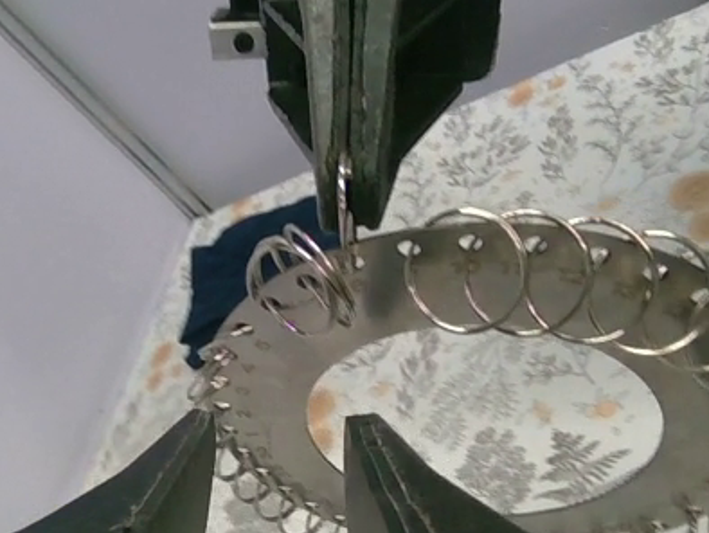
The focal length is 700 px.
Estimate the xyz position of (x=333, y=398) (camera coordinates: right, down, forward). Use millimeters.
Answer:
(-20, 122, 637)

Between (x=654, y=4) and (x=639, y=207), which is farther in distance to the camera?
(x=654, y=4)

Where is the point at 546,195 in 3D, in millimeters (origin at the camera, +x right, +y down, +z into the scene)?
(171, -62, 656)

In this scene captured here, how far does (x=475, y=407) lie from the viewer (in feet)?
1.780

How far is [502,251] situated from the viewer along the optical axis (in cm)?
13.2

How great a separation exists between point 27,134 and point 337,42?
2.844ft

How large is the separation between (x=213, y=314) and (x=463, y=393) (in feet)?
1.132

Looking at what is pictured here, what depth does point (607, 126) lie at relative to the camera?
26.35 inches

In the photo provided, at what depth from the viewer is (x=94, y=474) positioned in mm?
783

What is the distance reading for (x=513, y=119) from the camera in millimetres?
757

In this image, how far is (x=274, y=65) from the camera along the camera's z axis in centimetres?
19.1

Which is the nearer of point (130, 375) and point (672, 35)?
point (672, 35)

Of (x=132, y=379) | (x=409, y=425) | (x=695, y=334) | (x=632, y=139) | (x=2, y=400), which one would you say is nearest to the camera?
(x=695, y=334)

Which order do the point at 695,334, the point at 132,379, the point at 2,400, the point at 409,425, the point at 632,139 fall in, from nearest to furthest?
the point at 695,334 → the point at 409,425 → the point at 632,139 → the point at 2,400 → the point at 132,379

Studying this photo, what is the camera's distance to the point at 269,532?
576mm

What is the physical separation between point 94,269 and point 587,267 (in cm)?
87.3

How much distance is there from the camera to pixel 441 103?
184mm

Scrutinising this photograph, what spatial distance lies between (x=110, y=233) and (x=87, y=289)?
0.315 ft

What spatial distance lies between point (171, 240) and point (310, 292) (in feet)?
3.092

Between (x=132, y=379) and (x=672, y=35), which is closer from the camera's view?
(x=672, y=35)

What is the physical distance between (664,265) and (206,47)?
844 mm

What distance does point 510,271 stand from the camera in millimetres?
133

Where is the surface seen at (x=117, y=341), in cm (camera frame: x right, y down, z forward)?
(-31.9, 10.0, 91.3)
